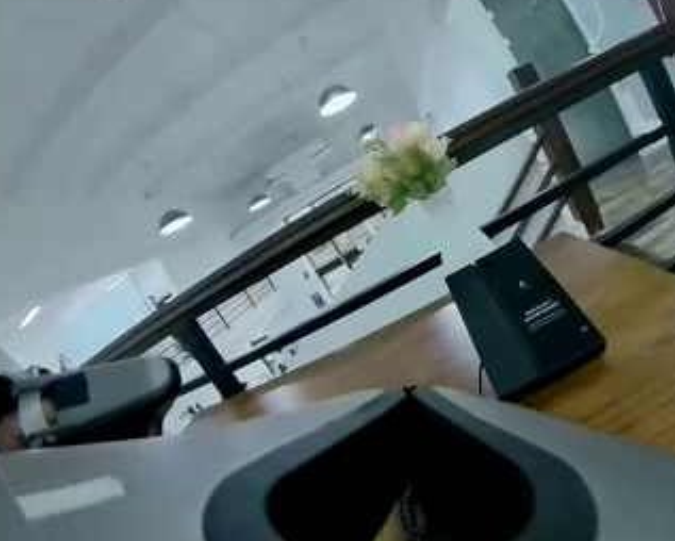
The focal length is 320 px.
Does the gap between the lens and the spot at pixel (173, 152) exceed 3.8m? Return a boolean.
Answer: true
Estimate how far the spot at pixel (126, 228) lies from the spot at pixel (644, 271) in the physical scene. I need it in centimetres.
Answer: around 737.3cm
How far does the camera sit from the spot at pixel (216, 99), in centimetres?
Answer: around 479.1cm
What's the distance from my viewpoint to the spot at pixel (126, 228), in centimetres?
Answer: around 603.9cm
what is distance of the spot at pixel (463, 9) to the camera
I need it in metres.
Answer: around 2.743m
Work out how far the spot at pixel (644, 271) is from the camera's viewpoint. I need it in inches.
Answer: around 12.9in
